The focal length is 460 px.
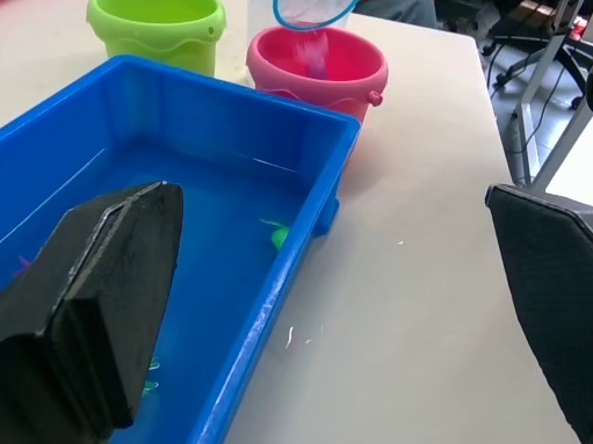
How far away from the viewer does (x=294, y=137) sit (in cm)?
32.3

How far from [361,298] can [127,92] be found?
0.225 metres

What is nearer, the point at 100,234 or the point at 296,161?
the point at 100,234

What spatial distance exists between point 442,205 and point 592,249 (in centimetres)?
31.3

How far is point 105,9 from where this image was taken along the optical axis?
40.6cm

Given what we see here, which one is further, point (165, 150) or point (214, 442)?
point (165, 150)

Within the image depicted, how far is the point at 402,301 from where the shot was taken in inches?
11.38

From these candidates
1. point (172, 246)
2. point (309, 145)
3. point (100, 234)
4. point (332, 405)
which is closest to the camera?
point (100, 234)

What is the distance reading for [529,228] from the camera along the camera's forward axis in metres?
0.082

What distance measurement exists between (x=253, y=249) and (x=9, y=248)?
5.73 inches

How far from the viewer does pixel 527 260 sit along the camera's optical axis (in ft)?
0.271

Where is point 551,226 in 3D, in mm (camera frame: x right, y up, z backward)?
(43, -1, -75)

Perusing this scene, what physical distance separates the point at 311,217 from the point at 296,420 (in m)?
0.104

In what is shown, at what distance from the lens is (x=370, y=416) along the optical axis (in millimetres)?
230

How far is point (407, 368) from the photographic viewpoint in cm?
25.3

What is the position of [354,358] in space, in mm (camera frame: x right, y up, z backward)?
(33, -77, -255)

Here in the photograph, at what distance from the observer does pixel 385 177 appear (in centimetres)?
39.0

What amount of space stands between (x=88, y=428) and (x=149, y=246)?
29 millimetres

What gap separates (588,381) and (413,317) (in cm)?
21.9

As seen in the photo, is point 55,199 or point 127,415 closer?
point 127,415

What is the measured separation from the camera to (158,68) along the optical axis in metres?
0.326

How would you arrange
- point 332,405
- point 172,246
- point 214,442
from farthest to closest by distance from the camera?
point 332,405, point 214,442, point 172,246

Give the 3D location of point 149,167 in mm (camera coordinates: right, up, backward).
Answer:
(-112, 41, -348)
